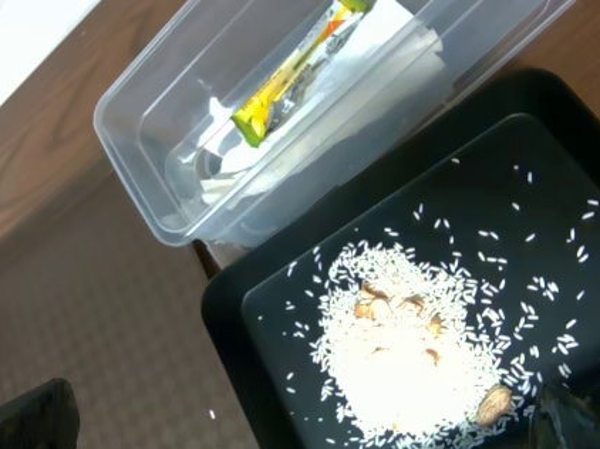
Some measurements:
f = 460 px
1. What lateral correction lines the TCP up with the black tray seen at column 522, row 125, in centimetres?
right: 15 cm
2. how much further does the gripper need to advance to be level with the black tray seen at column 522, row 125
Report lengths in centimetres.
24 cm
